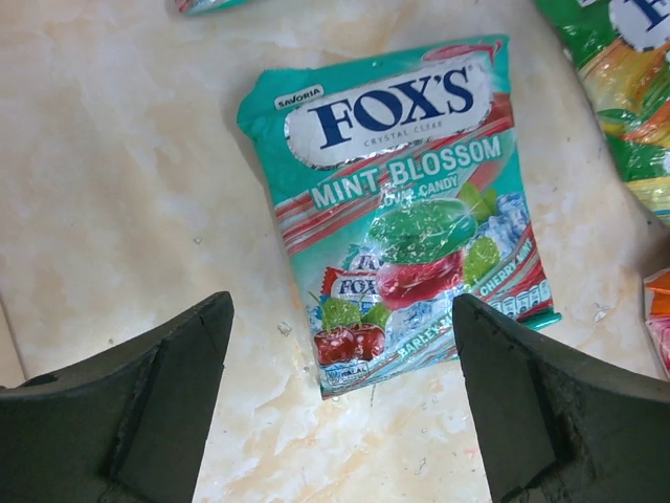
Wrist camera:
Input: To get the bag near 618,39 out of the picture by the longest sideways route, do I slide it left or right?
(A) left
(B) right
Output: (A) left
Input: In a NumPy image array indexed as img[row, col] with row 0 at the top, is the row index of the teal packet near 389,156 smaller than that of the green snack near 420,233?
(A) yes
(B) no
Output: (A) yes
